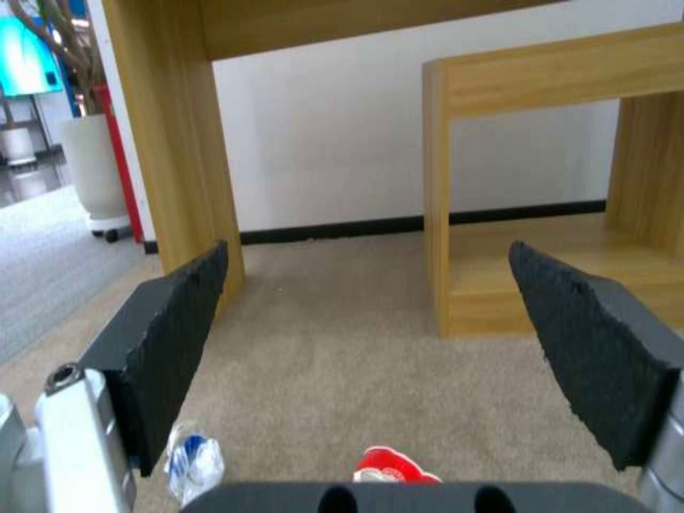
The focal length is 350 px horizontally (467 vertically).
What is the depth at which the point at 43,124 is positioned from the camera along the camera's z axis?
16.648 ft

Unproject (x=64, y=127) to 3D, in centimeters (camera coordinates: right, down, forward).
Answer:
(-129.9, -44.9, 158.4)

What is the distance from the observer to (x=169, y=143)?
82.9 centimetres

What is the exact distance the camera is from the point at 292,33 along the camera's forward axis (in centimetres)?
99.0

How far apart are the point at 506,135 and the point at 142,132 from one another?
1139mm

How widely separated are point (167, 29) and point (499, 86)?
0.767 metres

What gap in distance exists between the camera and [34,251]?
1.783 m

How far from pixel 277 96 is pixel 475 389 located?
3.401 feet

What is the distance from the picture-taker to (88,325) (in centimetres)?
107.7

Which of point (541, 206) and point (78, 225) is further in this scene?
point (78, 225)

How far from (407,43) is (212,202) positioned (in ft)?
2.535

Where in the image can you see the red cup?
(392, 466)

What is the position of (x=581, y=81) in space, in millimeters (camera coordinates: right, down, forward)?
(436, -242, 633)

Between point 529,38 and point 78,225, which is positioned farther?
point 78,225

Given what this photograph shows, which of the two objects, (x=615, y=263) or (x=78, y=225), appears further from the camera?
(x=78, y=225)

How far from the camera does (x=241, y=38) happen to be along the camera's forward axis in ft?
3.309

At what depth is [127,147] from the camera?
1418 mm

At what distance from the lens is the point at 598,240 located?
2.957 feet
